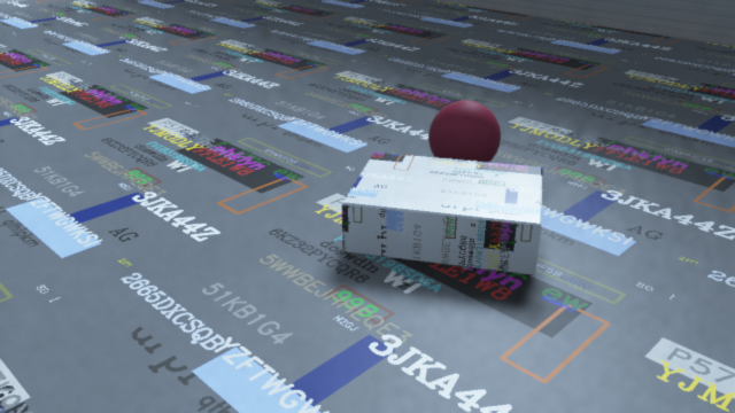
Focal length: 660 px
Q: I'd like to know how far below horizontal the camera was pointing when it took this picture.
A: 27 deg
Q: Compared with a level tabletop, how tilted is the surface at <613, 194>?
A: 0 deg
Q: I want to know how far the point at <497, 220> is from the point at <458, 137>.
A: 90 millimeters
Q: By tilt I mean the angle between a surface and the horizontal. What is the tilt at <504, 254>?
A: 90 deg
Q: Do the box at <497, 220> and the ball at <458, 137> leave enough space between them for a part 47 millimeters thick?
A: Nope
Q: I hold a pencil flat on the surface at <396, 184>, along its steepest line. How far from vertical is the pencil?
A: 90 deg
